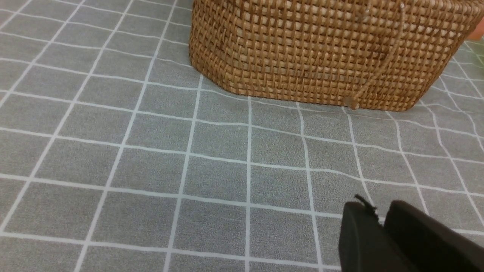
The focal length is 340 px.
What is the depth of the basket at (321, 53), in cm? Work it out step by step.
Actual size ≈ 25.0 cm
Edge pixels: (189, 55), (453, 55)
Apparent size = 453 − 189 = 264 px
Depth = focal length × actual size ÷ apparent size = 340 × 25.0 ÷ 264 = 32.2 cm
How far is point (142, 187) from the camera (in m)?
0.241
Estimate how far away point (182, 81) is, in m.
0.331
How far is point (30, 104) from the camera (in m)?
0.274
